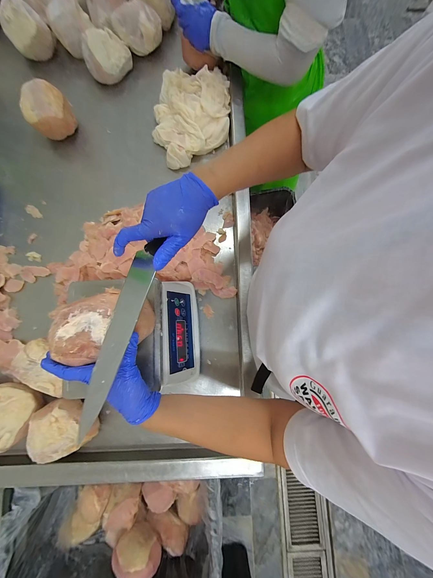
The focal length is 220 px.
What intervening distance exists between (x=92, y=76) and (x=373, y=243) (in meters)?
0.970

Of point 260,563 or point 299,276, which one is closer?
point 299,276

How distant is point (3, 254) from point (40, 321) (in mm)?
214

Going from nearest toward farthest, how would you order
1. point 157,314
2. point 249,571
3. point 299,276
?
point 299,276, point 157,314, point 249,571

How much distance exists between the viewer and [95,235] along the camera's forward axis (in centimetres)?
55.2

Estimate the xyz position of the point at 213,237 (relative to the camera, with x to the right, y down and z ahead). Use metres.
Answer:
(-0.007, -0.137, 0.578)

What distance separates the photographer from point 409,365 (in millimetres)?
152

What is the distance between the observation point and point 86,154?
64.7 cm

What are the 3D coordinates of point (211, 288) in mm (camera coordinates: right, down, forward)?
(-14, -1, 551)

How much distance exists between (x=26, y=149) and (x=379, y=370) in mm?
968

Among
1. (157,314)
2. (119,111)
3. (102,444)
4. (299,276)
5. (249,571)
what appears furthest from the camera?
(249,571)

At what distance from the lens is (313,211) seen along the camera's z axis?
9.19 inches

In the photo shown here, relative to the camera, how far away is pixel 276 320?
27.1 cm

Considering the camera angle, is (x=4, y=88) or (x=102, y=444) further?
(x=4, y=88)

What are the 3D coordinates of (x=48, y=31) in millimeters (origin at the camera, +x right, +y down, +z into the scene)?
(-529, -809, 678)

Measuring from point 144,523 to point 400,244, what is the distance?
0.969 m

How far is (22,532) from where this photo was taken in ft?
1.812

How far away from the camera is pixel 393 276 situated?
0.512 ft

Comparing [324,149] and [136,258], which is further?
[136,258]

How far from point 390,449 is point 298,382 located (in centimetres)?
9.3

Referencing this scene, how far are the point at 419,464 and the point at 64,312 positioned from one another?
16.85 inches

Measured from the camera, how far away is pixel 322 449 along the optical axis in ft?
0.789

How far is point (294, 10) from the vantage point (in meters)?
0.440
